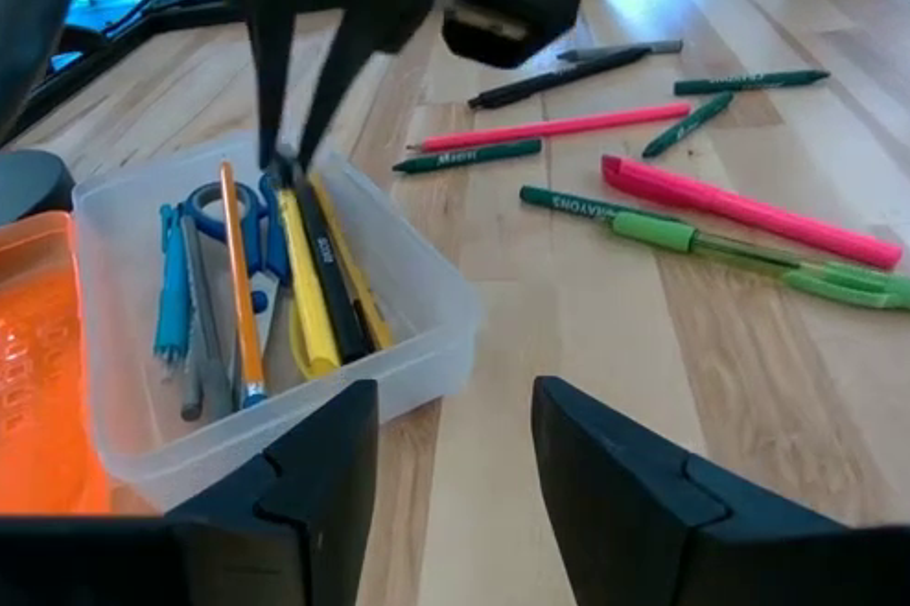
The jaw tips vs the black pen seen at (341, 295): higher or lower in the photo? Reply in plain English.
In the photo, the jaw tips appear lower than the black pen seen at (341, 295).

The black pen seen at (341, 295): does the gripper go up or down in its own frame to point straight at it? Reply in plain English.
For pointing at the black pen seen at (341, 295), the required vertical shift in the gripper frame is down.

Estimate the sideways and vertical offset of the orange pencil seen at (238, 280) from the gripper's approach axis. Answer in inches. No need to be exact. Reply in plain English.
To line the gripper up with the orange pencil seen at (238, 280) in its own frame, it should move 3 inches to the left and 1 inch down.

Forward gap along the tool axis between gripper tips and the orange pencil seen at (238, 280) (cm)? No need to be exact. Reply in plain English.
Along where the gripper points, the separation between its tips and the orange pencil seen at (238, 280) is 15 centimeters.

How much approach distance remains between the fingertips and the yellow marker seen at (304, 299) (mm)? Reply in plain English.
Looking down the gripper's axis, the fingertips are behind the yellow marker seen at (304, 299) by 138 millimeters.

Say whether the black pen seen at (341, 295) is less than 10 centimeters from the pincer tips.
No

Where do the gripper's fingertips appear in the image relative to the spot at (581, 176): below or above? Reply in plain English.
The gripper's fingertips appear below the spot at (581, 176) in the image.

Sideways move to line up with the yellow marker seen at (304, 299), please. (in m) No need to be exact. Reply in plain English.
In the left-right direction, the yellow marker seen at (304, 299) is displaced from the claw by 0.05 meters to the left.

